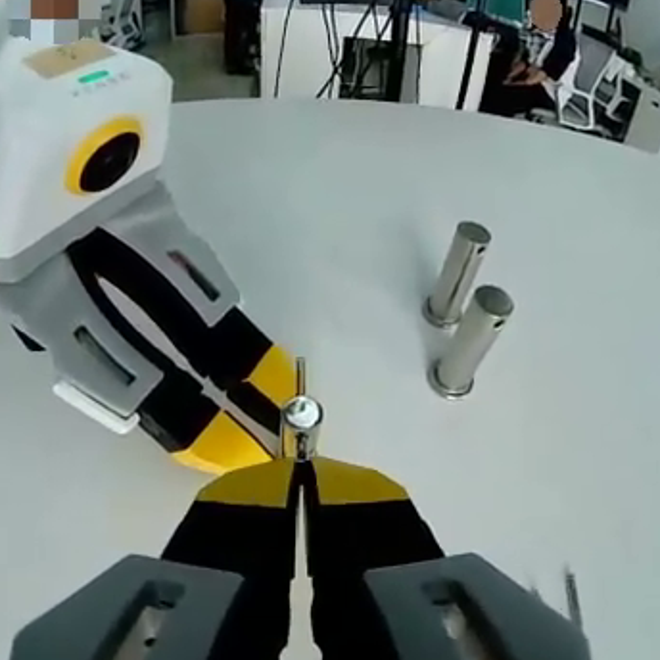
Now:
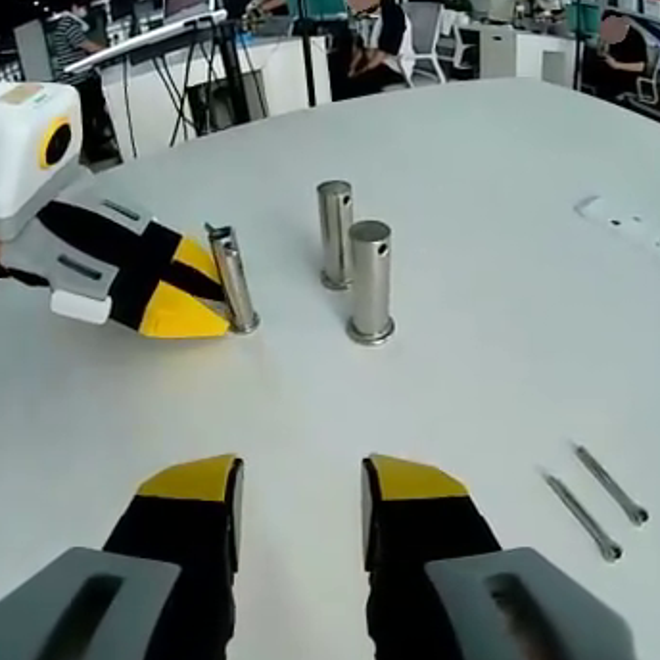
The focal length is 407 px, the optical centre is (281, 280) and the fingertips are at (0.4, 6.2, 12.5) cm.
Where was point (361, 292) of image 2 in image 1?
[460, 347]
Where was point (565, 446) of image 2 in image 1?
[559, 568]
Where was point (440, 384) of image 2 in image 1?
[487, 462]
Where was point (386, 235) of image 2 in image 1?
[508, 311]
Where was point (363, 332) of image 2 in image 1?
[442, 382]
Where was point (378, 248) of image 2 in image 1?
[495, 322]
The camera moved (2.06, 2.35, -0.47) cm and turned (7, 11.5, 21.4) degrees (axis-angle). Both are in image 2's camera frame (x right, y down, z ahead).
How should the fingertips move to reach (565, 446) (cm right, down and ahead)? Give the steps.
Same point in image 1: (559, 568)
Lens distortion: too large to triangulate
Estimated depth ≈ 14.1 cm
Right of the camera ≈ 13.0 cm
Down from the camera ≈ 7.6 cm
From the fingertips = (right, down, depth) - fingertips = (13.0, 7.6, 14.1) - (0.4, 6.2, 12.5) = (12.6, 1.4, 1.6) cm
Between the fingers? no
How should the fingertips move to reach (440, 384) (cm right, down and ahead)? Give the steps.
Same point in image 1: (487, 462)
Lens distortion: too large to triangulate
Estimated depth ≈ 18.4 cm
Right of the camera ≈ 7.8 cm
Down from the camera ≈ 5.1 cm
From the fingertips = (right, down, depth) - fingertips = (7.8, 5.1, 18.4) - (0.4, 6.2, 12.5) = (7.4, -1.1, 5.9) cm
Between the fingers? no
